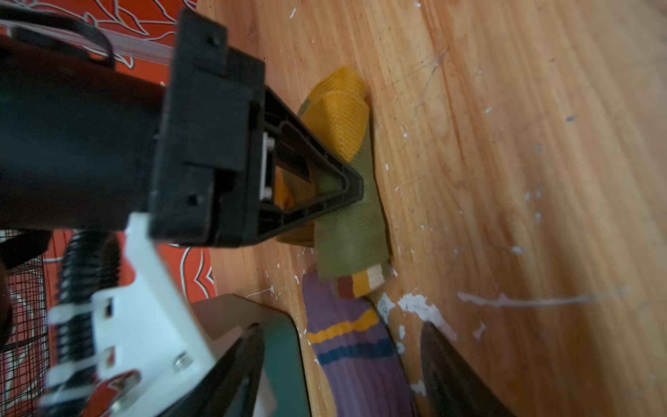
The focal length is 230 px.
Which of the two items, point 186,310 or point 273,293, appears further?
point 273,293

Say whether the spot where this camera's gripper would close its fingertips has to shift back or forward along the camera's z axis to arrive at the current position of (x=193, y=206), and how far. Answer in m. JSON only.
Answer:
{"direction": "back", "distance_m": 0.030}

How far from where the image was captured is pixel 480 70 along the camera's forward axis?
10.9cm

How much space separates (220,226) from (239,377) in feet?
0.15

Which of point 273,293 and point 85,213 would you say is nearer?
point 85,213

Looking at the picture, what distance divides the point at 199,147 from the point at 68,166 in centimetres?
4.1

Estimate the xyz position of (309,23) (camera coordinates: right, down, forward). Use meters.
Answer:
(-0.026, -0.144, 0.203)

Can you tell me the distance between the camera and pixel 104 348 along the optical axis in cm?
8.2

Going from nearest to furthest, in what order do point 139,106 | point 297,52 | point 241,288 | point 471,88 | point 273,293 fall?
point 139,106 < point 471,88 < point 297,52 < point 273,293 < point 241,288

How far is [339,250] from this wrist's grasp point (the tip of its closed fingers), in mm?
50

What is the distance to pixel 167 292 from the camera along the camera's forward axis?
8.0 cm

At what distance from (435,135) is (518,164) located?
0.136 ft

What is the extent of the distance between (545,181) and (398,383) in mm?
137

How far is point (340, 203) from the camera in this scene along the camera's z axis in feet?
0.46

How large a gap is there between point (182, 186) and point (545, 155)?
13.0 cm

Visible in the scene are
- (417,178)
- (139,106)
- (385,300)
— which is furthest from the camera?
(385,300)

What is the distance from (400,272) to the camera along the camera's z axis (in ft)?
0.50

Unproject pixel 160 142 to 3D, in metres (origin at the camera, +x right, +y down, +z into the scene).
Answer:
(-0.047, -0.014, 0.061)

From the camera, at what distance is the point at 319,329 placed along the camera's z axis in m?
0.21

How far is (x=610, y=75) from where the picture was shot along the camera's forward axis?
80 mm

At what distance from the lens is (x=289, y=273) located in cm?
27.4

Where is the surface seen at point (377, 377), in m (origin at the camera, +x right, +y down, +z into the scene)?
(0.027, 0.115, 0.163)

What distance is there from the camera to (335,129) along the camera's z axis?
14.2cm

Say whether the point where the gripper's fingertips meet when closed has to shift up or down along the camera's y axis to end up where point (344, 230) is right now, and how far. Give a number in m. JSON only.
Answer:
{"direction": "up", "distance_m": 0.034}

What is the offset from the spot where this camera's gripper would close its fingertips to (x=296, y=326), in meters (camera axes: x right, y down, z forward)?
(-0.048, 0.086, 0.178)

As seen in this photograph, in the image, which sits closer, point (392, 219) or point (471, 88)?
point (471, 88)

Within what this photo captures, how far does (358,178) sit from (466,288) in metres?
0.08
